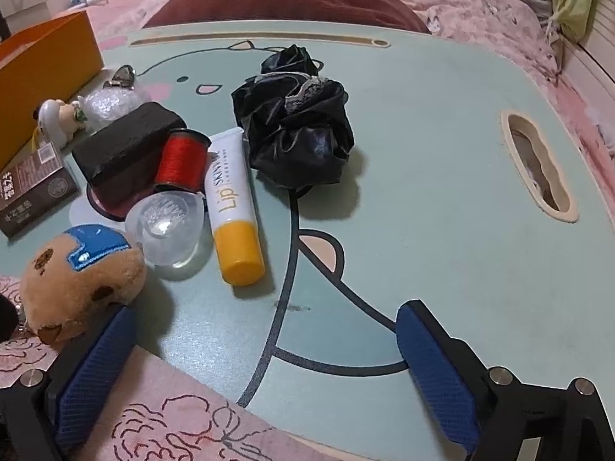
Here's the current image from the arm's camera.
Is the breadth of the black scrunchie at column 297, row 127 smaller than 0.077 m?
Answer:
Yes
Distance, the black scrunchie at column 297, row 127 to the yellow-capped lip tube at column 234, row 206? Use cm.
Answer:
5 cm
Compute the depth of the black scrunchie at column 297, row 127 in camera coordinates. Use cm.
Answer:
15 cm
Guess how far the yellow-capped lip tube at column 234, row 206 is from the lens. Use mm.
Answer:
135 mm
